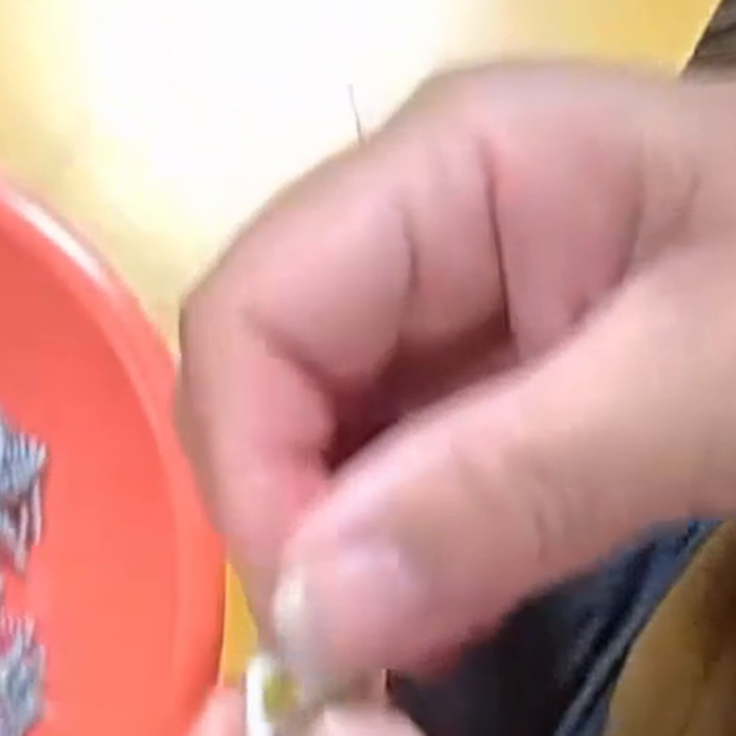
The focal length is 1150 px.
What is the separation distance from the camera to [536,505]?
12.6cm

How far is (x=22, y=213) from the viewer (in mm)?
239

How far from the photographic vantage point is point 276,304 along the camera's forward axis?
0.13m

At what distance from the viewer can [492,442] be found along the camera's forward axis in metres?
0.13

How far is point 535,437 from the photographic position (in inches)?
5.04

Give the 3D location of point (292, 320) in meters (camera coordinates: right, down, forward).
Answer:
(-0.009, -0.005, 0.130)

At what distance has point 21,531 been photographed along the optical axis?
0.766 ft

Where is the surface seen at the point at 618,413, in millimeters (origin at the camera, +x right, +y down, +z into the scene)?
(27, 5, 129)

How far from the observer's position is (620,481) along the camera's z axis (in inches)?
5.04

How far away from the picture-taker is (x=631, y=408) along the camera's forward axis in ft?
0.42

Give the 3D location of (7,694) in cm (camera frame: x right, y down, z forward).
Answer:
(-7.2, 6.5, 22.1)

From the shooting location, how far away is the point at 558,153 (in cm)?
13.4
